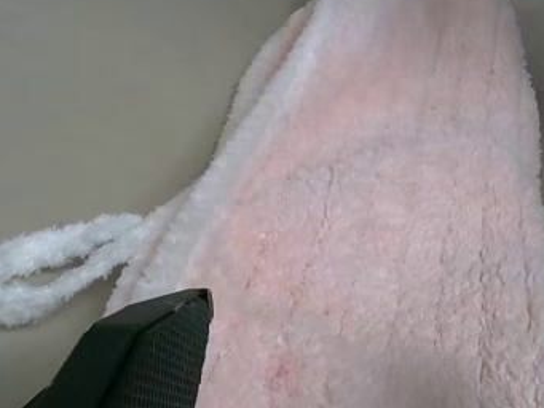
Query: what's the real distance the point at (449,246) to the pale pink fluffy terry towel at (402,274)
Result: 1.9cm
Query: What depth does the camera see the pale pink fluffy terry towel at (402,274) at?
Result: 15.5cm
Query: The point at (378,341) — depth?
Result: 14.1cm
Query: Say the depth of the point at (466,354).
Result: 14.3cm
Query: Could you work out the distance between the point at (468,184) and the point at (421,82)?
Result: 5.8cm
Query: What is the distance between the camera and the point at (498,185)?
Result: 18.5cm
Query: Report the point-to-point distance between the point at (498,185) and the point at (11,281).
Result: 13.4cm
